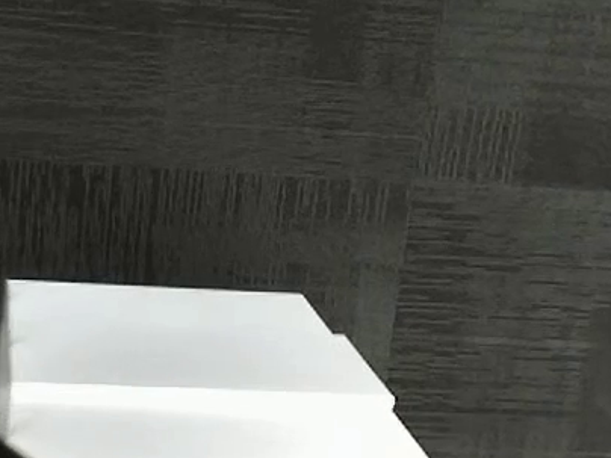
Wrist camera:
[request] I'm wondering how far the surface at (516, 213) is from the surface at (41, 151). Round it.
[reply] 0.6 m.
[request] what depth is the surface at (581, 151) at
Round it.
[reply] 1.4 m.
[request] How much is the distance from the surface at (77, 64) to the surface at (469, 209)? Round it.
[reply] 0.5 m.
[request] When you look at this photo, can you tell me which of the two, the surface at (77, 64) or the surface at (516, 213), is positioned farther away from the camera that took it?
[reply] The surface at (516, 213).
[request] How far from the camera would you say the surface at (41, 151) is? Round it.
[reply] 1.2 m.
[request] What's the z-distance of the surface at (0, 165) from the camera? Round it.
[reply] 1.2 m.
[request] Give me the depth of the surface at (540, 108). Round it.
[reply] 1.4 m.
